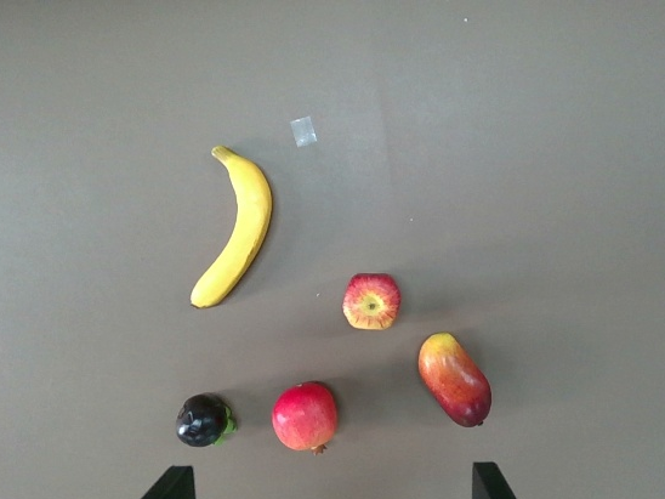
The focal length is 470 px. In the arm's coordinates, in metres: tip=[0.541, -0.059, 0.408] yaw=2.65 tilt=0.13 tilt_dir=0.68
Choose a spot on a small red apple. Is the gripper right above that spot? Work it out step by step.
Small red apple: at (371, 298)
Going straight down, the gripper lands at: (373, 286)
Gap right in the image ≈ -0.001 m
Gap up in the image ≈ -0.012 m
Image right, in the arm's axes = (cos(yaw), sin(yaw)) = (cos(2.65), sin(2.65)) = (-0.882, 0.472)
Image up, in the arm's axes = (-sin(yaw), cos(yaw)) = (-0.472, -0.882)
Move = gap right * image right + gap up * image up = -0.001 * (-0.882, 0.472) + (-0.012) * (-0.472, -0.882) = (0.007, 0.010) m
Target = tip + move = (0.541, -0.059) + (0.007, 0.010) = (0.548, -0.049) m
Length of the move = sqrt(0.007^2 + 0.010^2) = 0.012 m
Lined up (within 0.02 m)? 0.012 < 0.02, so yes
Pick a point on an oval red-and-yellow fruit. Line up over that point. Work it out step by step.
Oval red-and-yellow fruit: at (453, 376)
Going straight down, the gripper lands at: (373, 286)
Gap right in the image ≈ 0.090 m
Gap up in the image ≈ -0.108 m
Image right, in the arm's axes = (cos(yaw), sin(yaw)) = (cos(2.65), sin(2.65)) = (-0.882, 0.472)
Image up, in the arm's axes = (-sin(yaw), cos(yaw)) = (-0.472, -0.882)
Move = gap right * image right + gap up * image up = 0.090 * (-0.882, 0.472) + (-0.108) * (-0.472, -0.882) = (-0.028, 0.138) m
Target = tip + move = (0.541, -0.059) + (-0.028, 0.138) = (0.513, 0.079) m
Length of the move = sqrt((-0.028)^2 + 0.138^2) = 0.141 m
Already lined up (within 0.02 m)? 0.141 >= 0.02, so no
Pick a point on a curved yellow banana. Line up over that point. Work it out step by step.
Curved yellow banana: at (223, 273)
Going straight down, the gripper lands at: (373, 286)
Gap right in the image ≈ -0.171 m
Gap up in the image ≈ 0.014 m
Image right, in the arm's axes = (cos(yaw), sin(yaw)) = (cos(2.65), sin(2.65)) = (-0.882, 0.472)
Image up, in the arm's axes = (-sin(yaw), cos(yaw)) = (-0.472, -0.882)
Move = gap right * image right + gap up * image up = -0.171 * (-0.882, 0.472) + 0.014 * (-0.472, -0.882) = (0.144, -0.093) m
Target = tip + move = (0.541, -0.059) + (0.144, -0.093) = (0.685, -0.152) m
Length of the move = sqrt(0.144^2 + (-0.093)^2) = 0.171 m
Already lined up (within 0.02 m)? 0.171 >= 0.02, so no
